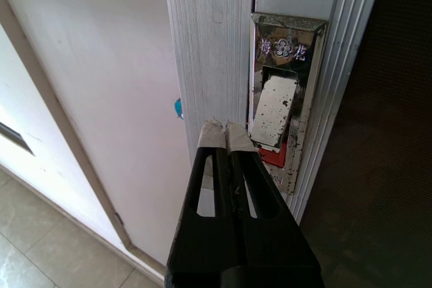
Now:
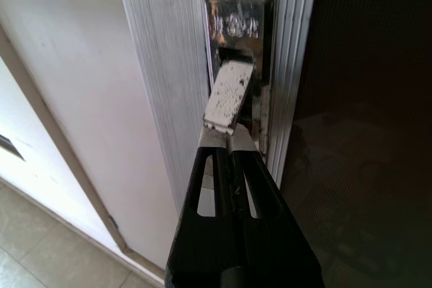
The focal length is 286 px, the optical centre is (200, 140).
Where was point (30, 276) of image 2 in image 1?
[34, 268]
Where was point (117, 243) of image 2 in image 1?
[122, 240]
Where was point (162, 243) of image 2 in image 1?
[167, 241]
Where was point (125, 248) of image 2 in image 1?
[130, 245]
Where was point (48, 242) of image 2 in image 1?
[53, 236]
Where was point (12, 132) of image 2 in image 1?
[22, 127]
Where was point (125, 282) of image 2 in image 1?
[128, 278]
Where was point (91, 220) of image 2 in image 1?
[97, 216]
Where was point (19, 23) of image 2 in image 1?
[37, 21]
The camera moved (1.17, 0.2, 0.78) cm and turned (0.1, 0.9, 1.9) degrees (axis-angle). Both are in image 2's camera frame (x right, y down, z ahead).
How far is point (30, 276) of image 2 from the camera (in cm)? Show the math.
Match in image 1: (34, 268)
Lens distortion: small
With the camera's turn undone = (34, 268) rotated by (-0.1, -0.9, -1.9) degrees = (32, 275)
Disparity in x = 32 - 30 = 2 px, too small to triangulate
Depth by eye: about 154.2 cm
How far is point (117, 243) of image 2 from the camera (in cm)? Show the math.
Match in image 1: (122, 240)
Lens distortion: small
With the camera's turn undone = (122, 240) rotated by (-0.1, -0.9, -1.9) degrees = (120, 244)
Disparity in x = 120 - 117 = 3 px, too small to triangulate
Depth by eye: about 134.9 cm
